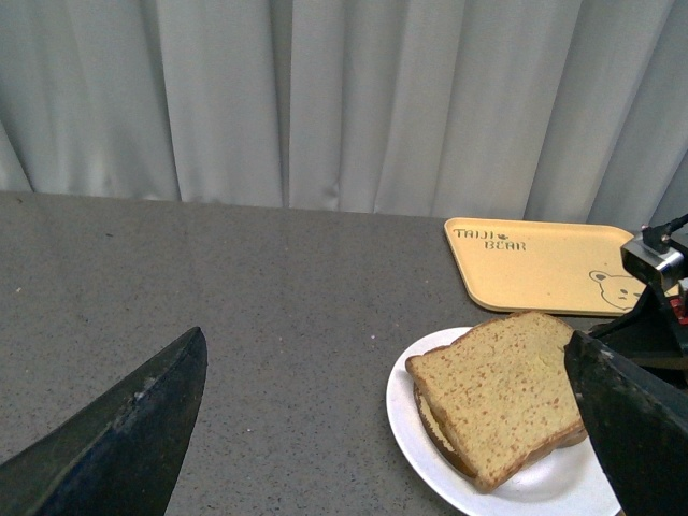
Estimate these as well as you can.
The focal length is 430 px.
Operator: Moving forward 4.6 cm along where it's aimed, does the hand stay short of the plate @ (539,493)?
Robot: yes
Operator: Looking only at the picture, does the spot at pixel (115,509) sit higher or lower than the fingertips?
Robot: lower
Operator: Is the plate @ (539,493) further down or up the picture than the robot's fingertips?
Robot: down
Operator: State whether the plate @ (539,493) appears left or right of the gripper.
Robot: right
